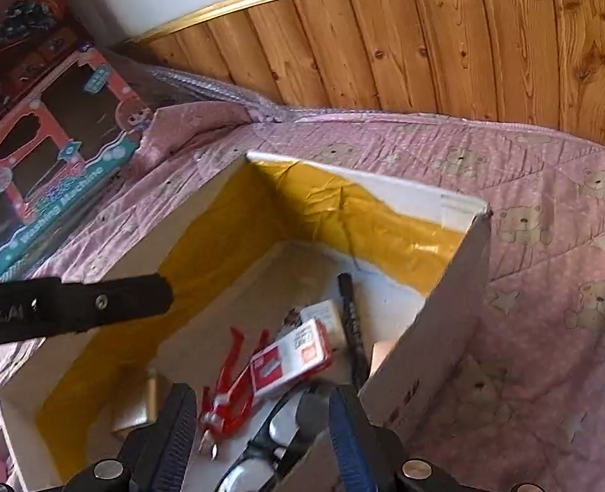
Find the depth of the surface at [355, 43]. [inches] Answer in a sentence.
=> The surface at [355, 43] sits 20.8 in from the camera.
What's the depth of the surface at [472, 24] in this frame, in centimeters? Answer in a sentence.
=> The distance from the camera to the surface at [472, 24] is 41.8 cm.
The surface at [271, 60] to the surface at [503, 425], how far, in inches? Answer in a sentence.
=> The direct distance between the surface at [271, 60] and the surface at [503, 425] works out to 24.2 in.
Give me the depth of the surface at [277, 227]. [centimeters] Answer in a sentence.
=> In camera coordinates, the surface at [277, 227] has a depth of 40.3 cm.
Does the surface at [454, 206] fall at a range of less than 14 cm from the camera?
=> no
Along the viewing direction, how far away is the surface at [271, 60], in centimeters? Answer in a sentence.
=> The camera sees the surface at [271, 60] at a depth of 62.0 cm.
